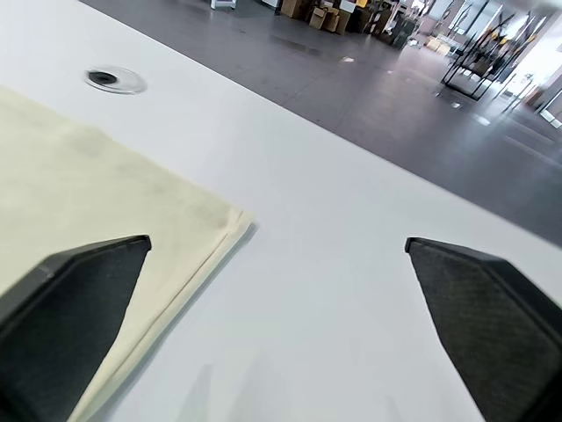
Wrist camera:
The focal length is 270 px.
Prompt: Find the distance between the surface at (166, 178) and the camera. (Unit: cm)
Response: Around 21.8 cm.

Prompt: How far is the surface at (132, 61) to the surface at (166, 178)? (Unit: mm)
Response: Around 222 mm.

